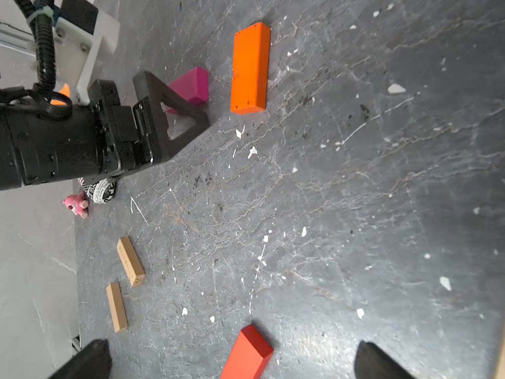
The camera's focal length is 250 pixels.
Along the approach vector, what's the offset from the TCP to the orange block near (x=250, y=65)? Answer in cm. 17 centimeters
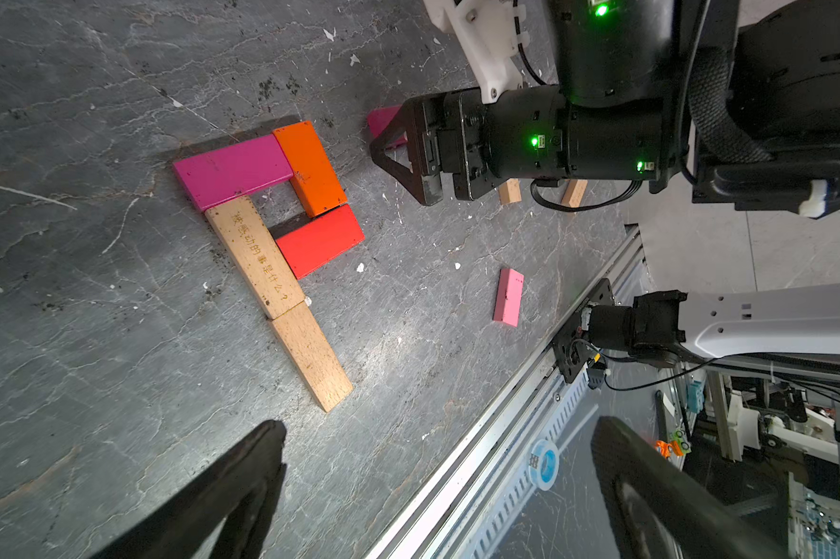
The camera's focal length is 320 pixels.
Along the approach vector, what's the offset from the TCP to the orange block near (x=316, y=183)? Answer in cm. 17 centimeters
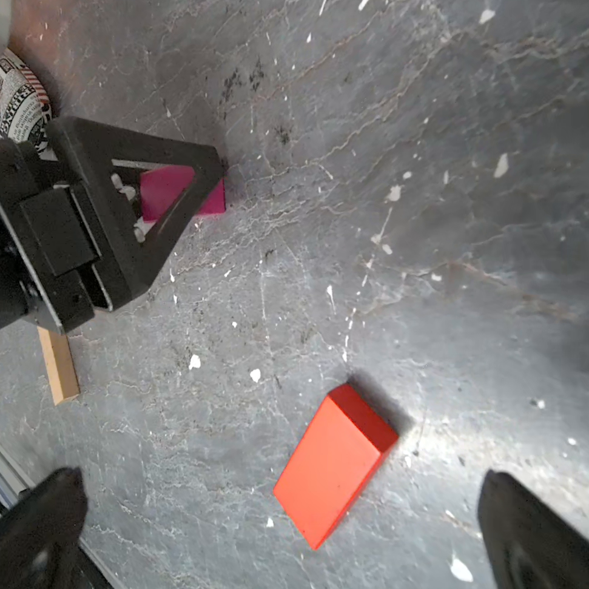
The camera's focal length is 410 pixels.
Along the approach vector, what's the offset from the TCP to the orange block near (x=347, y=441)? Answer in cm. 5 centimeters
